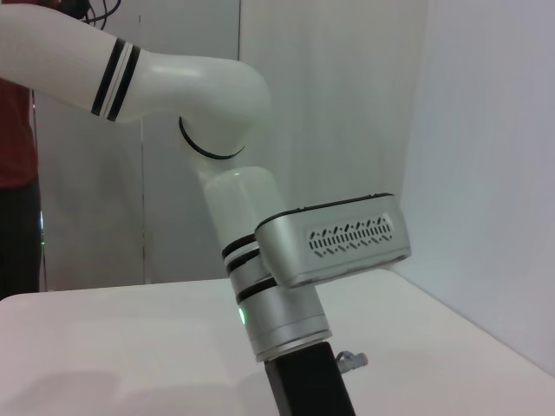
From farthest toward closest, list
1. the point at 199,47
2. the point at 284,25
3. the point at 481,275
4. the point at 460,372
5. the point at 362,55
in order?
the point at 199,47
the point at 284,25
the point at 362,55
the point at 481,275
the point at 460,372

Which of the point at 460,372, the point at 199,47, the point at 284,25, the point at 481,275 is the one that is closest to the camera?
the point at 460,372

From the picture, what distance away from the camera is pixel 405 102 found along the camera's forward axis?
106.6cm

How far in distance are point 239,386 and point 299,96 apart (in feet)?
3.605

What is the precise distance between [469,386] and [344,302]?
0.715ft

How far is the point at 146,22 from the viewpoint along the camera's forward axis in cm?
183.9

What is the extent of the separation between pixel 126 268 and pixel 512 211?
1.677 metres

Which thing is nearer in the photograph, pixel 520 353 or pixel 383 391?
pixel 383 391

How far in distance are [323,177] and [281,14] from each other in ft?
1.825

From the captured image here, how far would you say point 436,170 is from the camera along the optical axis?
0.768 metres

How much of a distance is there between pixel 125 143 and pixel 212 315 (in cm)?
138.1

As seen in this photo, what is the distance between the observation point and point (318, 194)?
4.656 ft

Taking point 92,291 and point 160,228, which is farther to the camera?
point 160,228

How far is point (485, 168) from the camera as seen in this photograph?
2.234 ft

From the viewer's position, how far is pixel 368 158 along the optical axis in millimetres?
1191

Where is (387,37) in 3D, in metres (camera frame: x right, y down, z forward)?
(0.218, -0.361, 1.109)

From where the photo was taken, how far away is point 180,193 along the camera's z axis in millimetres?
2025

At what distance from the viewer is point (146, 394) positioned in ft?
1.658

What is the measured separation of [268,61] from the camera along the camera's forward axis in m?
1.708

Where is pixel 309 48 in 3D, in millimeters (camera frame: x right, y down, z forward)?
(71, -439, 1439)

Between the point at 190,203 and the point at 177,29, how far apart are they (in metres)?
0.639

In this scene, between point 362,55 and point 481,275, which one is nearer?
point 481,275

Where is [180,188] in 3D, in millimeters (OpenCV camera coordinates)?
(-393, -81, 2020)
